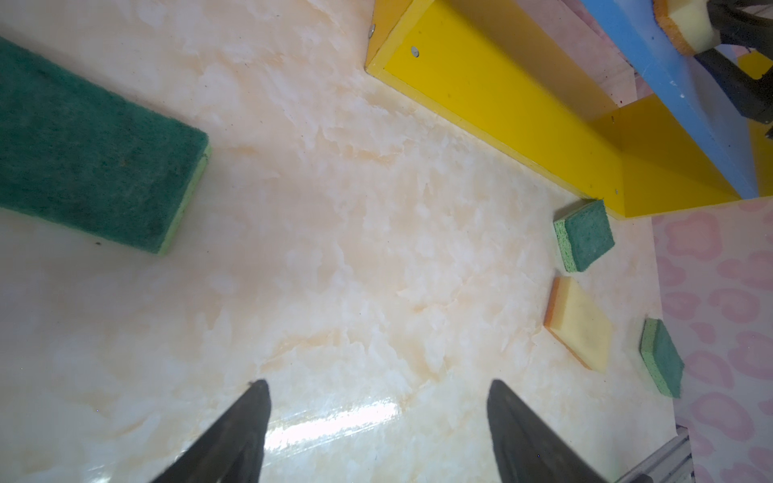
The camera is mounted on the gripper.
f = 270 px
If you want to line up with the blue board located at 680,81, is it a left or a right move?
A. right B. left
A.
Along the gripper's pointing direction, how far is the fingertip plane from the pale yellow sponge located at 578,323?
A. 7.6 inches B. 32.5 inches C. 15.7 inches
A.
My hand camera: how far up or down to the blue board from my aim?
A. up by 3.8 inches B. down by 3.8 inches
A.
Project the fingertip-to-blue board vector onto the approach axis: how long is it?
A. 3.3 inches B. 7.2 inches C. 1.5 inches
B.
How big is the sideways gap from the hand to the pale yellow sponge located at 578,323, and which way?
A. right by 10.0 inches B. left by 10.0 inches
A.
